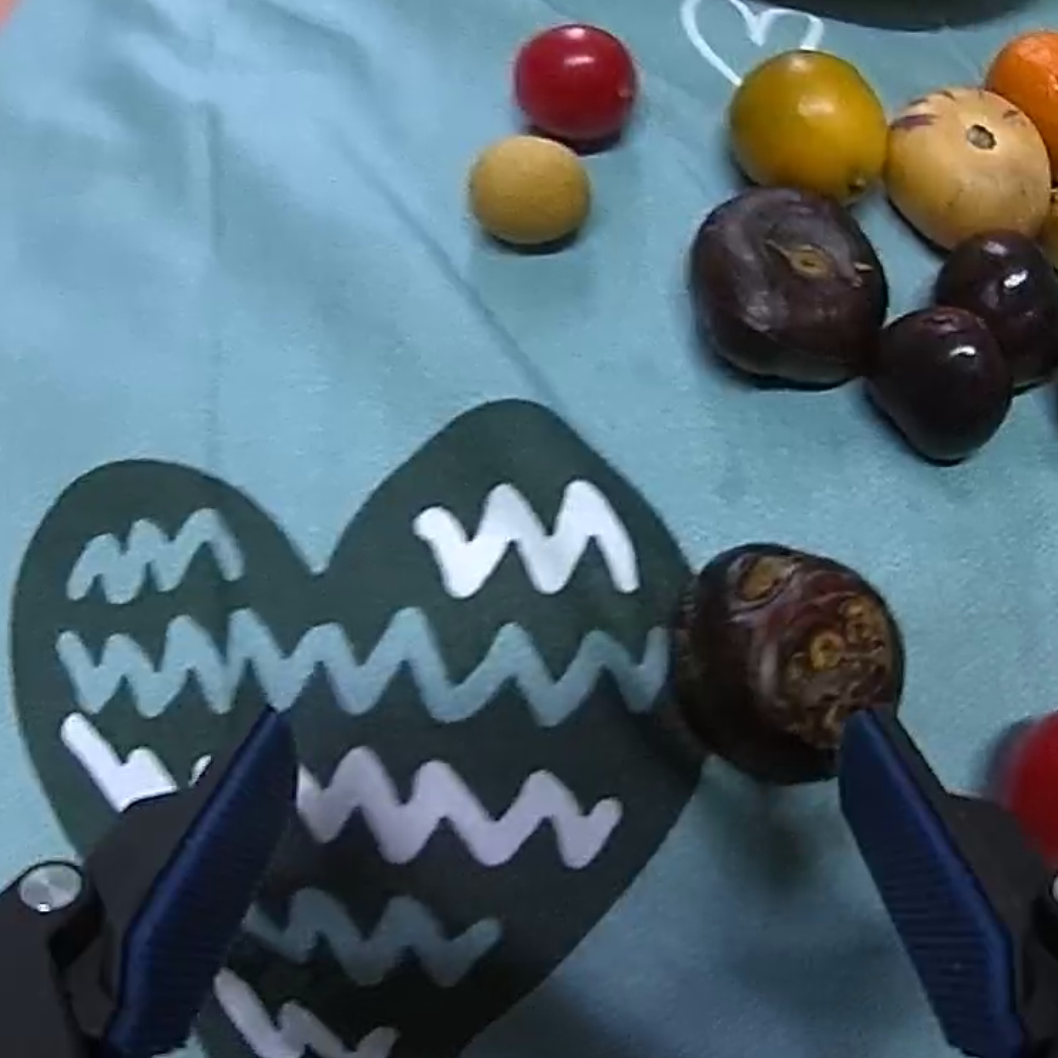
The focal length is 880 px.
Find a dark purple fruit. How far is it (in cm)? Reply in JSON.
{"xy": [789, 642], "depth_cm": 13.9}
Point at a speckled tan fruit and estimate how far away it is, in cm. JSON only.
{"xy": [963, 153], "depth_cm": 18.0}
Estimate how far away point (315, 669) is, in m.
0.151
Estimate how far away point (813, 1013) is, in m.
0.128
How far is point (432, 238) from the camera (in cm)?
19.4
